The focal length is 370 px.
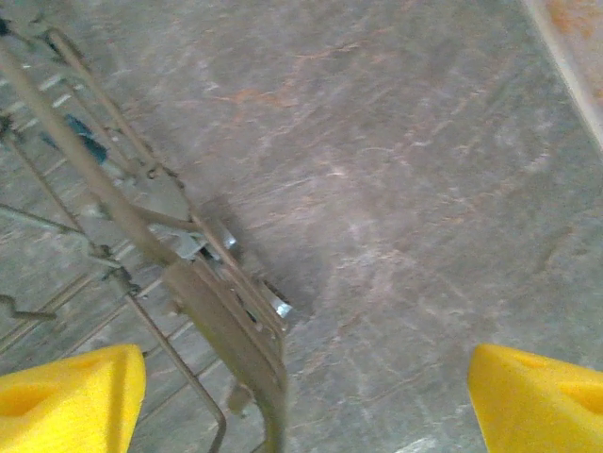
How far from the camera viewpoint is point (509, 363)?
3.07 inches

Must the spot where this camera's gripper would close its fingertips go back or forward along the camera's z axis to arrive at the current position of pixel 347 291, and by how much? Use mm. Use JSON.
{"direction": "forward", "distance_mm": 142}

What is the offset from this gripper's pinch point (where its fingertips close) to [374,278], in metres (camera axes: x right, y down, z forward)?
(0.044, 0.000, 0.143)

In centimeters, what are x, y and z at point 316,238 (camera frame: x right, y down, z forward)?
(0.7, 1.0, 23.9)

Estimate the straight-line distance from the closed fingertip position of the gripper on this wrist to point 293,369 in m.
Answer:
0.148

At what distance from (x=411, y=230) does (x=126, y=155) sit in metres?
0.193

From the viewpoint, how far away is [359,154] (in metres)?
0.245

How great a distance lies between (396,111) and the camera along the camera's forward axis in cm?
24.8

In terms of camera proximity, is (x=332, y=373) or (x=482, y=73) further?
(x=482, y=73)

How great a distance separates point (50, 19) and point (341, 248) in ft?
0.829

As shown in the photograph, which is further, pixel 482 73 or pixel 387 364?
pixel 482 73

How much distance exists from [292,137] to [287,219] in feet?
0.180

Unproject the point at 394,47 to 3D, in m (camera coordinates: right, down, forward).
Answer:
(0.061, -0.121, 0.253)

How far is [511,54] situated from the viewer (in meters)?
0.254

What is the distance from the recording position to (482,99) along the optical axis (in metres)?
0.250

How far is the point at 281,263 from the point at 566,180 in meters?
0.199

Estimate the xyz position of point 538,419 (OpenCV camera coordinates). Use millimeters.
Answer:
(43, 36, 67)

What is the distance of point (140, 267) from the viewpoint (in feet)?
0.772

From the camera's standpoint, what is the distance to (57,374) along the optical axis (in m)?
0.074

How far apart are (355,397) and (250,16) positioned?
26.2 centimetres

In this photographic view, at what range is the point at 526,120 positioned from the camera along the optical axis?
0.249 metres

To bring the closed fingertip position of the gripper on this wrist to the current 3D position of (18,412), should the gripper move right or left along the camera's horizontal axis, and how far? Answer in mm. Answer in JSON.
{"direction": "left", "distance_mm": 55}

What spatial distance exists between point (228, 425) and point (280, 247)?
114 millimetres

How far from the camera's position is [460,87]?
9.88 inches
